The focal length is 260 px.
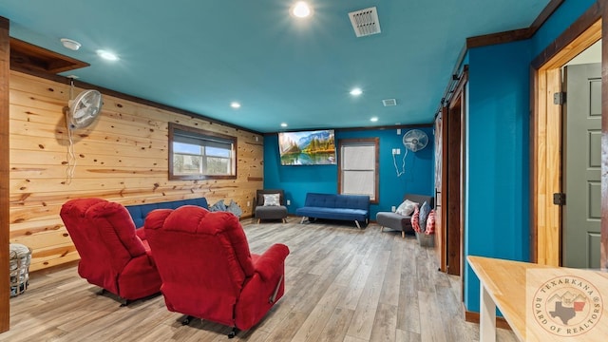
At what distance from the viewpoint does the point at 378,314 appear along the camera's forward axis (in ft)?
7.49

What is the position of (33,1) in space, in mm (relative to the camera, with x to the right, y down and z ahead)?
(-1905, -1196, 1810)

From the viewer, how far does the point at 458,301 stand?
2518 millimetres

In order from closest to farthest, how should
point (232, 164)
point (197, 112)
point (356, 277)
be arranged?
point (356, 277) → point (197, 112) → point (232, 164)

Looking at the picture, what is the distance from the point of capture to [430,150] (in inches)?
235

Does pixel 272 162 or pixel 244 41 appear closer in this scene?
pixel 244 41

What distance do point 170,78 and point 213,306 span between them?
2738mm

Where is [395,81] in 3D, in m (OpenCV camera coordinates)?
(1.16, -1.13, 3.24)

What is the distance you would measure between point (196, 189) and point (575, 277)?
534 centimetres

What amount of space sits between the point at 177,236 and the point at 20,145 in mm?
2681

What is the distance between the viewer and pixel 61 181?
3.25 metres

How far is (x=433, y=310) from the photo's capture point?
237cm

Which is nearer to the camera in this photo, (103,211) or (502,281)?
(502,281)

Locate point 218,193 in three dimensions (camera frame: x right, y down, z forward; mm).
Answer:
(-1925, 506, 5812)

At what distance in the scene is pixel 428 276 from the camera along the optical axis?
3131 mm

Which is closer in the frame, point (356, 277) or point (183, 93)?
point (356, 277)

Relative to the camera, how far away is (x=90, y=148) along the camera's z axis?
3.54m

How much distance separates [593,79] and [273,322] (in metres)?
3.17

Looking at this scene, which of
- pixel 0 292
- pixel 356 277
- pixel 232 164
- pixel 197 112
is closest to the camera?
pixel 0 292

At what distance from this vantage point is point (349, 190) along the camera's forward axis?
269 inches

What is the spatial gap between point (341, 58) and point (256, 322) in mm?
2532

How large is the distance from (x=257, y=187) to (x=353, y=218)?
2.97 metres

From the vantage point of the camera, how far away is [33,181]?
301cm
